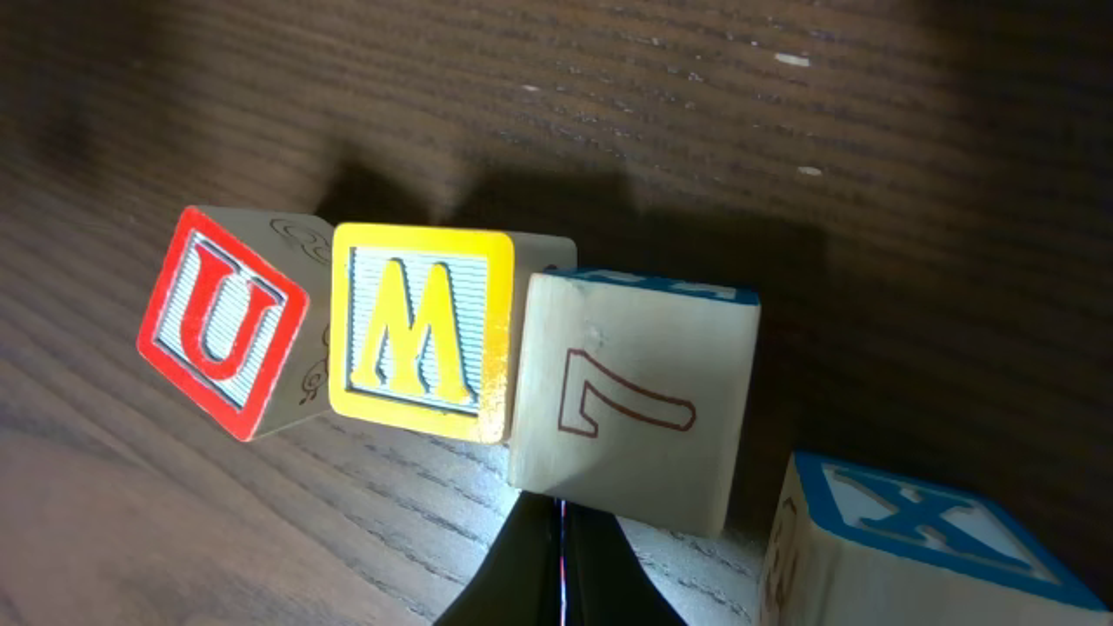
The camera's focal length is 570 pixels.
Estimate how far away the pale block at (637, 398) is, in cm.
7.3
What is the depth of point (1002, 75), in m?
0.08
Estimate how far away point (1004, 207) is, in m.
0.08
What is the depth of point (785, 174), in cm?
9.0
